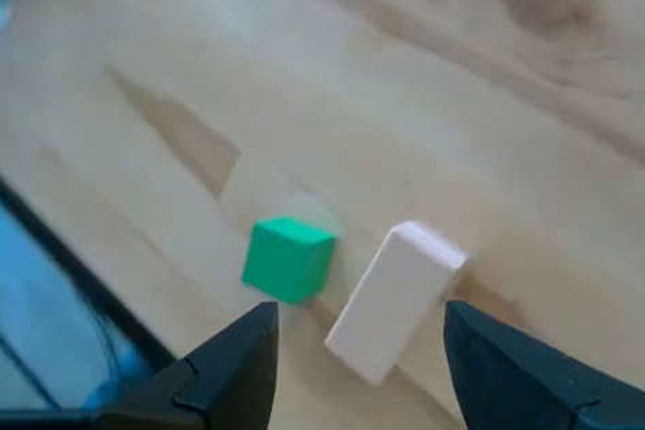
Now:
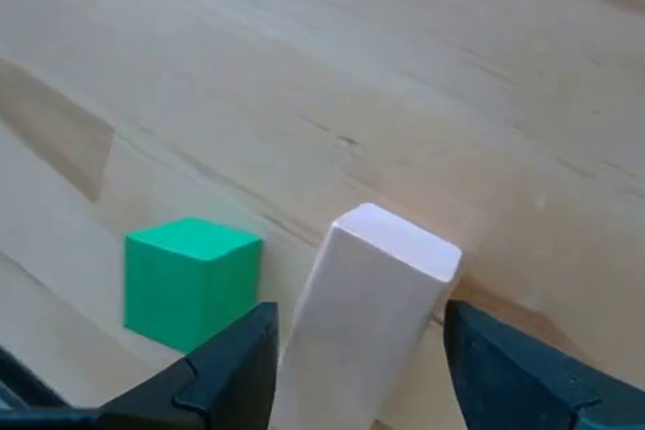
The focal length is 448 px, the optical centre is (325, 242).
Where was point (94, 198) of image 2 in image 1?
[218, 199]
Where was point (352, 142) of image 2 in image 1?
[406, 181]
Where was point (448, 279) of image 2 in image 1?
[456, 270]
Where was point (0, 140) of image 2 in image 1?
[155, 150]
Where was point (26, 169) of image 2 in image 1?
[171, 172]
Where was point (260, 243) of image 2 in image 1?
[334, 239]
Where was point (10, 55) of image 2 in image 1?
[176, 95]
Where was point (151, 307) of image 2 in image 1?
[264, 271]
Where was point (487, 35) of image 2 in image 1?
[497, 127]
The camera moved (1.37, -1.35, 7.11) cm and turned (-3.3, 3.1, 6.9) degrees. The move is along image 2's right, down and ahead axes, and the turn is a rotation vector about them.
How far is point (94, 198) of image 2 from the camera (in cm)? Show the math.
In image 1: (218, 199)
Lens distortion: small
Without the rotation = (218, 199) rotated by (3.3, -3.1, -6.9) degrees = (185, 187)
Shift in x = 185 − 94 = 91 px
Pixels from centre = 185 − 325 = -140 px
Depth = (focal length × move right − pixels from centre × move ahead) / shift = (448 × 1.37 − (-140) × 7.11) / 91 = (613.76 − (-995.4)) / 91 = 1609.16 / 91 = 17.7 cm
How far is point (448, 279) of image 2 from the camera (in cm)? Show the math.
In image 1: (456, 270)
Lens distortion: small
Without the rotation = (456, 270) rotated by (3.3, -3.1, -6.9) degrees = (431, 230)
Shift in y = 230 − 279 = -49 px
Pixels from centre = 230 − 242 = -12 px
Depth = (focal length × move down − pixels from centre × move ahead) / shift = (448 × (-1.35) − (-12) × 7.11) / (-49) = (-604.8 − (-85.32)) / (-49) = -519.48 / (-49) = 10.6 cm
